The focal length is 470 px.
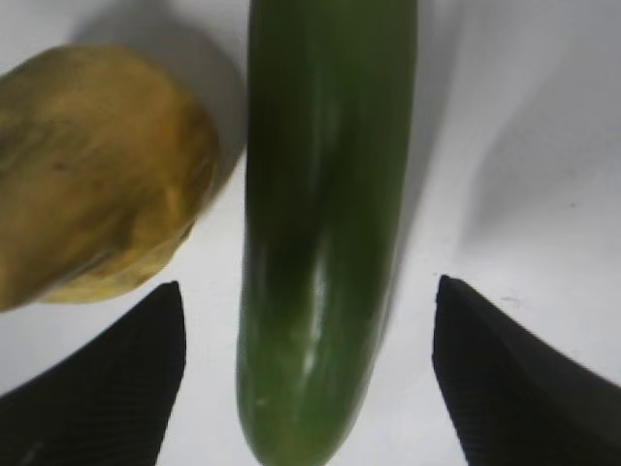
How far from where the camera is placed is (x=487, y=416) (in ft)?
0.298

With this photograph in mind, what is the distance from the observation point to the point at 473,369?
9.6 cm

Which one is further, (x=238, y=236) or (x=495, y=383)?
(x=238, y=236)

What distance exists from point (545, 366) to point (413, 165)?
100 mm

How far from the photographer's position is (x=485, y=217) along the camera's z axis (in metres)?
0.171

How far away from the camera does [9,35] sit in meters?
0.187

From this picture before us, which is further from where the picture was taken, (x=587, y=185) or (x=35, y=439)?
(x=587, y=185)

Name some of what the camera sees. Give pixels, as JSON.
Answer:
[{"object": "pear", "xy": [92, 170]}]

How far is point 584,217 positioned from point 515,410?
0.358 ft

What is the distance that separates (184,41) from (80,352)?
12.4 centimetres

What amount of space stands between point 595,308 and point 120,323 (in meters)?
0.161

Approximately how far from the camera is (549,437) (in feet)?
0.223

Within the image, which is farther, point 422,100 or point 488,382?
point 422,100

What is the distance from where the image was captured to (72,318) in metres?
0.229

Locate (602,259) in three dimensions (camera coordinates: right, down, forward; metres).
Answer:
(0.101, 0.015, 0.168)

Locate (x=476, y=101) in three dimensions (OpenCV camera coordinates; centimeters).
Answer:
(5.5, -3.8, 15.9)

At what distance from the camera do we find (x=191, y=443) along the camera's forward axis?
0.782ft

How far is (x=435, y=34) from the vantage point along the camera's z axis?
15.6cm
